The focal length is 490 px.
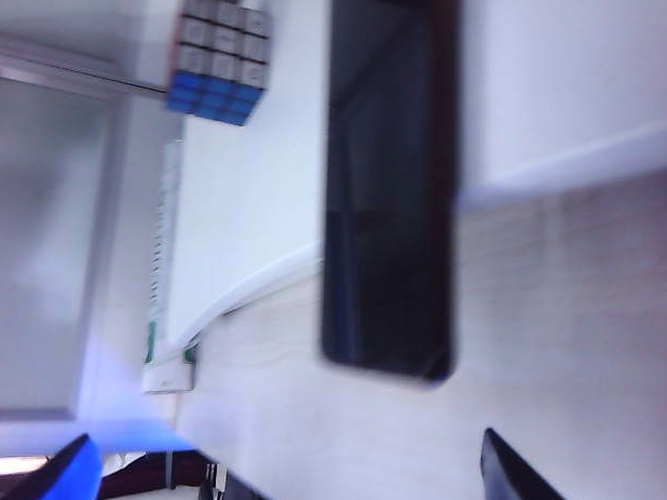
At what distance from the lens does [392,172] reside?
0.15 metres

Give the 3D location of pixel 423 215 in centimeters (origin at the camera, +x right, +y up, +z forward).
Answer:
(2.4, 0.9, 13.0)

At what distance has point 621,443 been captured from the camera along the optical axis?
0.14 metres

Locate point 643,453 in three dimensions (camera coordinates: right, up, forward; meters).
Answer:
(0.083, -0.055, 0.132)

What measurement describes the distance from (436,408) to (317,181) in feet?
0.37

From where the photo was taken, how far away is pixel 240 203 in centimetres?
35.9

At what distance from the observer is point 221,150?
17.60 inches

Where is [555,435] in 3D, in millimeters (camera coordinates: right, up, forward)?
(71, -59, 158)

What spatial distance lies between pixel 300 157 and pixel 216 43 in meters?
0.12

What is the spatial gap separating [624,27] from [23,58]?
0.95 m

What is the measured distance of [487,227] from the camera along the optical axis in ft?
0.65

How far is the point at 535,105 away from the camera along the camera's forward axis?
0.362 feet

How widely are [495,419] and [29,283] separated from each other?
0.81 m

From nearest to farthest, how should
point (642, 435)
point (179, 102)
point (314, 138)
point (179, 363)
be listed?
point (642, 435), point (314, 138), point (179, 102), point (179, 363)

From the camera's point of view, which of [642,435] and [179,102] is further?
[179,102]

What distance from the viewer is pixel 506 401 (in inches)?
6.99

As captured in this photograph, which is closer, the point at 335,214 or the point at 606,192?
the point at 606,192

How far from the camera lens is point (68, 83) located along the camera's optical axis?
33.18 inches

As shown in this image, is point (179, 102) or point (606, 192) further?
point (179, 102)

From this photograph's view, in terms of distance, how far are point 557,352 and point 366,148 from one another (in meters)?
0.09

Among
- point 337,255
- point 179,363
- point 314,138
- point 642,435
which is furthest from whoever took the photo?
point 179,363

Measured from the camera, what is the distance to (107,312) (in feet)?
2.62
